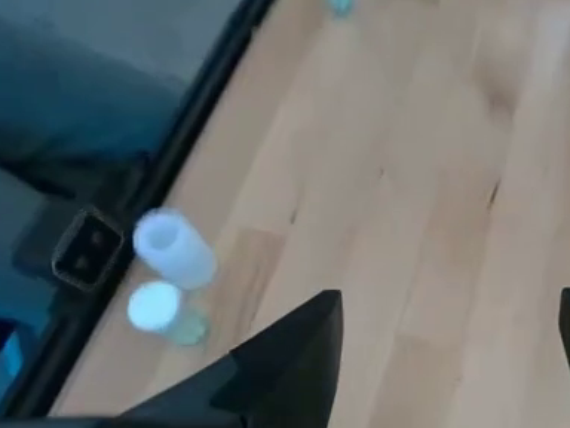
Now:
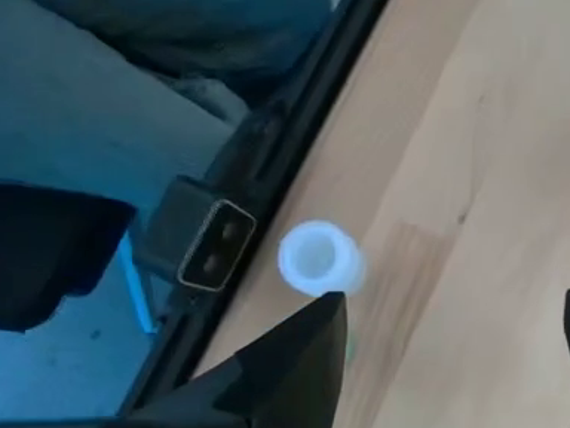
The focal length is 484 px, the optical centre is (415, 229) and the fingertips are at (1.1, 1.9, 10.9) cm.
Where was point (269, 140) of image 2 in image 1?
[136, 177]
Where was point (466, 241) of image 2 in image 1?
[296, 235]
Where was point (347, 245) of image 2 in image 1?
[190, 232]
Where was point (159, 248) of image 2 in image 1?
[36, 248]
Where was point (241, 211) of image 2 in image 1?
[108, 225]
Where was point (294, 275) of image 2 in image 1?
[145, 247]
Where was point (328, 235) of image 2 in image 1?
[172, 219]
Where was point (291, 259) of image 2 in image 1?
[143, 235]
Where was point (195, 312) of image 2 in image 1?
[73, 315]
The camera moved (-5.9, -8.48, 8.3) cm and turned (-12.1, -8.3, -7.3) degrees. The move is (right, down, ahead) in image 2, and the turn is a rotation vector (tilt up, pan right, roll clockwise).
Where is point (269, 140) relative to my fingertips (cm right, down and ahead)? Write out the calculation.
Same point in image 1: (136, 177)
Lens distortion: small
Without the rotation = (136, 177) rotated by (12.1, 8.3, 7.3) degrees = (226, 46)
Disparity in y = 46 - 140 = -94 px
Pixels from centre = 46 - 229 = -183 px
Depth = (focal length * move down - pixels from centre * move ahead) / disparity = (484 * (-8.48) - (-183) * 8.3) / (-94) = (-4104.32 - (-1518.9)) / (-94) = -2585.42 / (-94) = 27.5 cm
Right of the camera = (x - centre x) * depth / focal length = (269 - 415) * 27.5 / 484 = -8.3 cm
Down from the camera = (y - centre y) * depth / focal length = (140 - 229) * 27.5 / 484 = -5.1 cm
From the fingertips = (right, down, depth) - fingertips = (-8.3, -5.1, 27.5) - (1.1, 1.9, 10.9) = (-9.4, -7.0, 16.6) cm
Would the fingertips close on that exact spot? no
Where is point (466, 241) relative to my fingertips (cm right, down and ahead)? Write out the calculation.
Same point in image 1: (296, 235)
Lens distortion: small
Without the rotation = (296, 235) rotated by (12.1, 8.3, 7.3) degrees = (373, 122)
Disparity in y = 122 - 241 = -119 px
Pixels from centre = 122 - 229 = -107 px
Depth = (focal length * move down - pixels from centre * move ahead) / disparity = (484 * (-8.48) - (-107) * 8.3) / (-119) = (-4104.32 - (-888.1)) / (-119) = -3216.22 / (-119) = 27.0 cm
Right of the camera = (x - centre x) * depth / focal length = (466 - 415) * 27.0 / 484 = 2.8 cm
Down from the camera = (y - centre y) * depth / focal length = (241 - 229) * 27.0 / 484 = 0.7 cm
From the fingertips = (right, down, depth) - fingertips = (2.8, 0.7, 27.0) - (1.1, 1.9, 10.9) = (1.7, -1.2, 16.1) cm
Would the fingertips close on that exact spot? no
